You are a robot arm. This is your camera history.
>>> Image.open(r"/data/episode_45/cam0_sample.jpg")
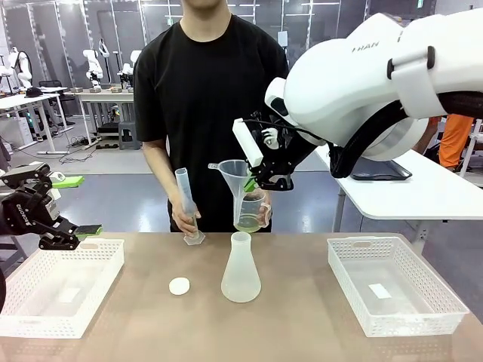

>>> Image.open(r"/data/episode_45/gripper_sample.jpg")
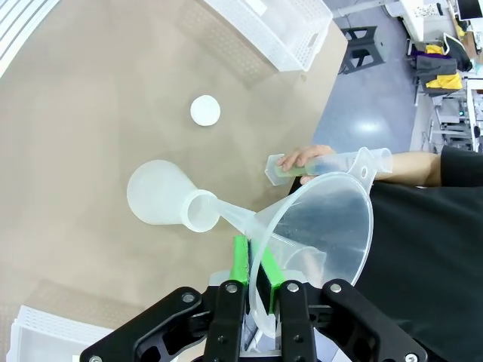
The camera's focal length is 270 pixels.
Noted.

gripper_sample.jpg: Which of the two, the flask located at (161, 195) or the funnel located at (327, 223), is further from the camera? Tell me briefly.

The flask is more distant.

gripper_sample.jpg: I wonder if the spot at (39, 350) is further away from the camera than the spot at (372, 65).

No

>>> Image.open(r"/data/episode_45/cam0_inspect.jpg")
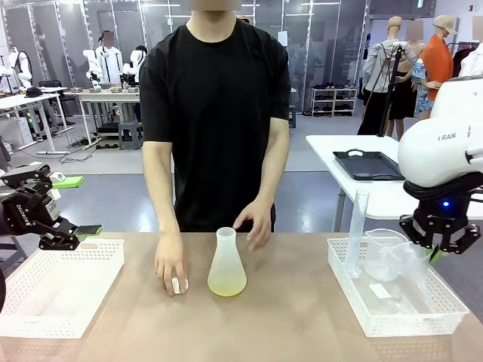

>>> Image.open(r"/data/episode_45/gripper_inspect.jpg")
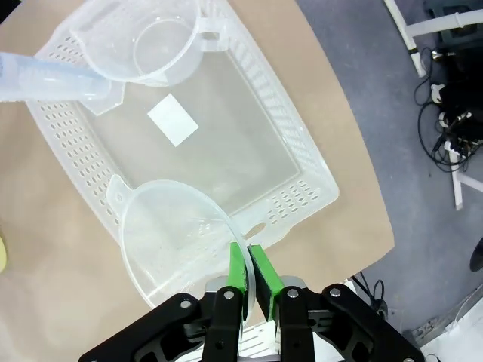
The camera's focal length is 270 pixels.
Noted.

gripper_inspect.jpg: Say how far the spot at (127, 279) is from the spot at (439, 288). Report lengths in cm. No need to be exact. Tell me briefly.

Close to 198cm.

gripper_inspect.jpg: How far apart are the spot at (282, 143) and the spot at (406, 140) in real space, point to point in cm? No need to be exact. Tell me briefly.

Just about 116cm.

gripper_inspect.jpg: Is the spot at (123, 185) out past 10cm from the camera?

Yes

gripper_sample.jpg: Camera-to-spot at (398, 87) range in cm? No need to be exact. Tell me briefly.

Close to 297cm.

